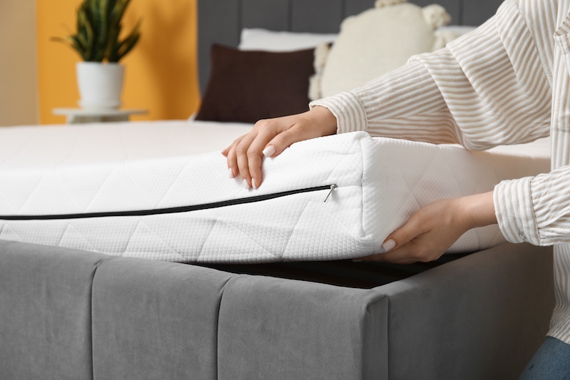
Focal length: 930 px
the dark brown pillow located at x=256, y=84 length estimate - 0.38 m
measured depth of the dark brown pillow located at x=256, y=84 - 3.19 m
